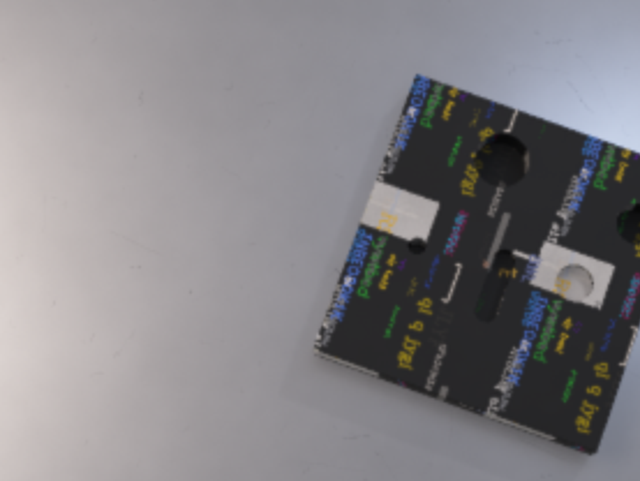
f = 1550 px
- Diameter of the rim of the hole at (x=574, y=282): 15 mm
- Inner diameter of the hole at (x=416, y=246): 7 mm
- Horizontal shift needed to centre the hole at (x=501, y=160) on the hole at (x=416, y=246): 50 mm
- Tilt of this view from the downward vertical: 12 degrees
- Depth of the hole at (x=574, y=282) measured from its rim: 4 mm
